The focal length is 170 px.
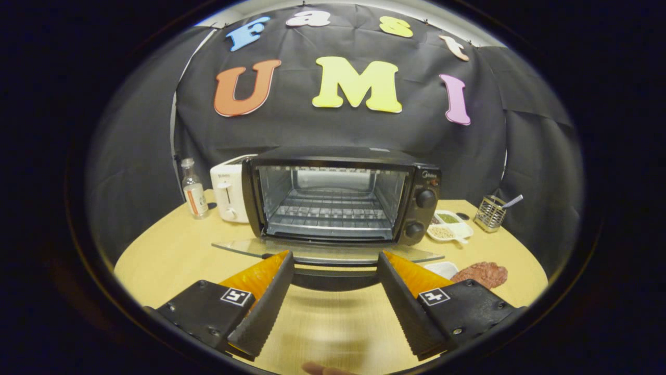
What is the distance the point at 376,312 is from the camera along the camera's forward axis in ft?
0.563

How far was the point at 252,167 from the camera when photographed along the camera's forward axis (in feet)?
0.815

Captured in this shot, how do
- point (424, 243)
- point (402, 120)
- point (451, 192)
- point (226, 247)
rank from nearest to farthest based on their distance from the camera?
point (226, 247) < point (424, 243) < point (402, 120) < point (451, 192)

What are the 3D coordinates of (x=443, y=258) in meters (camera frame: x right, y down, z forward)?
(0.225, 0.166, 0.274)

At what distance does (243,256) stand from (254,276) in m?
0.223

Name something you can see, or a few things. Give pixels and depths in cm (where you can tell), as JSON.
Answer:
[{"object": "wire rack", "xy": [330, 211]}, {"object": "white plate", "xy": [442, 269], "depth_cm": 20.2}, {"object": "black toaster oven", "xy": [343, 195], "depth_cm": 46.7}, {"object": "dark door handle", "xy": [336, 278]}, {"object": "metal mesh holder", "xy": [490, 212]}, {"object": "white toaster", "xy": [228, 192], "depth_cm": 32.6}]

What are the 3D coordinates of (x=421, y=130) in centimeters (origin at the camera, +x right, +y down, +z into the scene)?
(34.4, -27.9, 58.8)

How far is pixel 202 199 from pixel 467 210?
87.3 cm

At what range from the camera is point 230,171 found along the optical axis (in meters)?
0.313

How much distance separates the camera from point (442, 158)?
2.061 feet

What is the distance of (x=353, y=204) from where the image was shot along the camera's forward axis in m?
0.416

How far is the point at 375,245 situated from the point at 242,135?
25.94 inches

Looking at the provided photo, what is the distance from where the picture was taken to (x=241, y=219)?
1.166ft

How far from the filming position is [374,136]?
0.605 m

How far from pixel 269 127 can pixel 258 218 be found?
46.7 cm

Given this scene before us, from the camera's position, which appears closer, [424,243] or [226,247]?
[226,247]

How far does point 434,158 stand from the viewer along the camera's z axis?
0.628 meters

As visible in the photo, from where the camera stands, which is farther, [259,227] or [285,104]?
[285,104]
